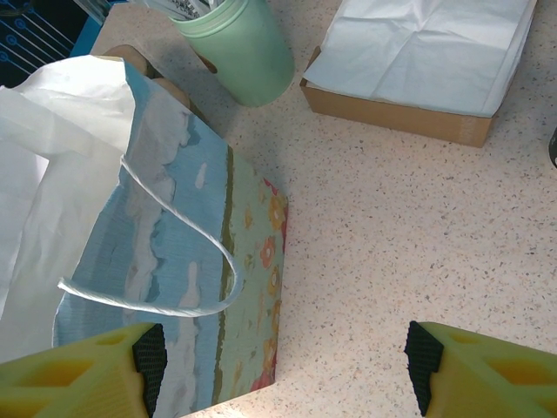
For the bag at pixel (180, 252) to reach the green cup, which vertical direction in the image does it need to move?
Answer:
up
Relative to the gripper, is the green cup on the right? True or false?
Answer:
false
With the green cup as the destination, does the bag at pixel (180, 252) travel closer to the camera or farther from the camera?
Answer:
farther
Horizontal centring check: should the bag at pixel (180, 252) move left or right, with the camera held still?
Answer:
right
